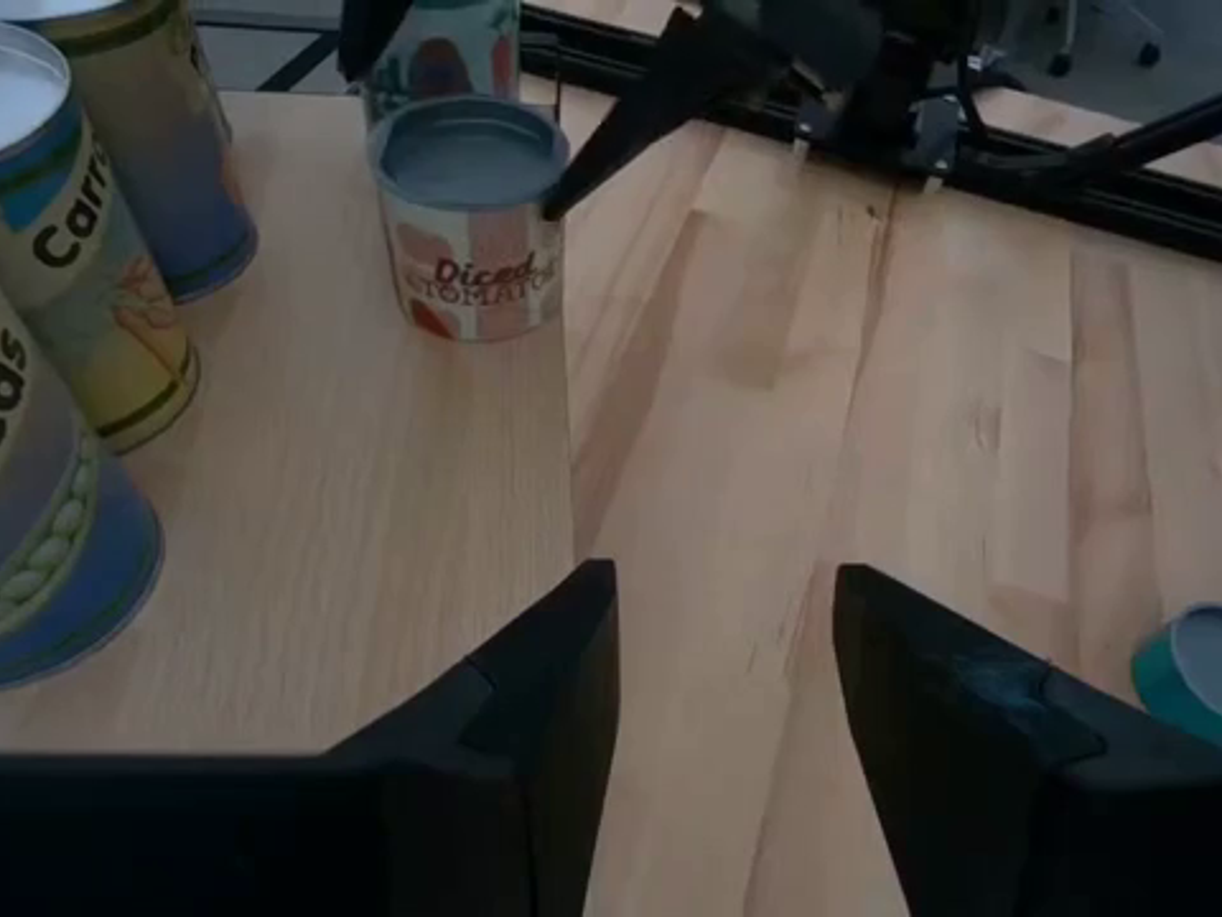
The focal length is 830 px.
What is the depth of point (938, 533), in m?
0.45
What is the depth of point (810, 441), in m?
0.48
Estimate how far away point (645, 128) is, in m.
0.24
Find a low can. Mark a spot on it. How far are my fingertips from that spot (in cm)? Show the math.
Where the fingertips would meet: at (743, 611), depth ≈ 11.0 cm
Low can: at (467, 151), depth ≈ 27.4 cm
Forward = object depth - fingertip depth = 27.4 - 11.0 = 16.4 cm
Right of the fingertips ≈ -7.7 cm
Down from the fingertips ≈ -12.4 cm
Distance = √(forward² + right² + down²) = √(16.4² + (-7.7)² + (-12.4)²) = 22.0 cm
